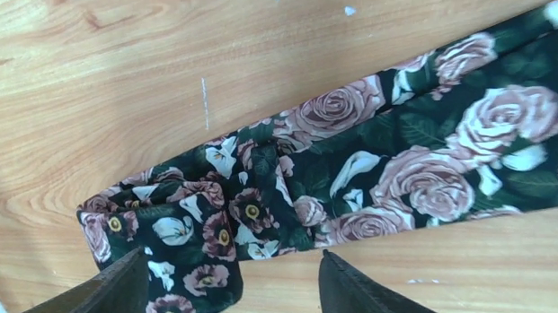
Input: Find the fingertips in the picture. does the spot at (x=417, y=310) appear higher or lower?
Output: lower
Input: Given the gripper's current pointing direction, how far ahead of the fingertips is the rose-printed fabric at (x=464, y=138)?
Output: approx. 3.0 centimetres
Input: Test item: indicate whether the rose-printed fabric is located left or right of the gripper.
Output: right
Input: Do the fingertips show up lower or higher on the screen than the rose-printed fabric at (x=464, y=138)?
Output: lower
